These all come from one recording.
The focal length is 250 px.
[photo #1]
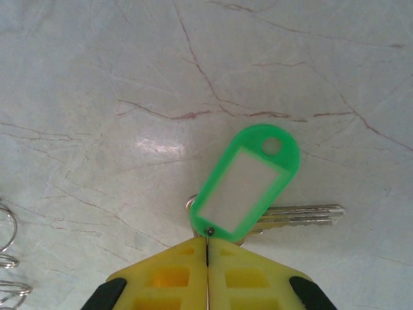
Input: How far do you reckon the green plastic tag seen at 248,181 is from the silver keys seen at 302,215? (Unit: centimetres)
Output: It comes to 2.4 cm.
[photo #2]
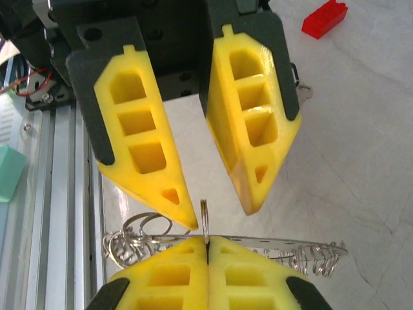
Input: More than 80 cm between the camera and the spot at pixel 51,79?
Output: no
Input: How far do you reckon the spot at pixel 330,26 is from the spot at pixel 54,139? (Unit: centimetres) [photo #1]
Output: Looks like 9.6 cm.
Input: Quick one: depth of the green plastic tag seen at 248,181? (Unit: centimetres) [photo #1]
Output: 8.2 cm from the camera.
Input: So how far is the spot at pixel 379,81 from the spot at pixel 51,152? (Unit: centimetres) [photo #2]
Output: About 43.7 cm apart.
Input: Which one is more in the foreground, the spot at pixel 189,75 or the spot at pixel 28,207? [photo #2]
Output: It looks like the spot at pixel 189,75 is nearer.
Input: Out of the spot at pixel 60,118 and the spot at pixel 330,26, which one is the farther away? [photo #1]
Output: That would be the spot at pixel 60,118.
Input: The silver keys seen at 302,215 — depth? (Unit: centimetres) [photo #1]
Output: About 8.7 cm from the camera.
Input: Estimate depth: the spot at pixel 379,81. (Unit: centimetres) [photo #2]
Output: Roughly 32.7 cm.
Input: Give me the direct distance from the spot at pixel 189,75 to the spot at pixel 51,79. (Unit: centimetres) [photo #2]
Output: approx 33.2 cm
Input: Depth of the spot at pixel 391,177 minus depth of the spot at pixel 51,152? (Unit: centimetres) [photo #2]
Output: Estimated -6.0 cm.
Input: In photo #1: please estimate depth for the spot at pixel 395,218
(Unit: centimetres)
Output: I'd estimate 8.1 cm.
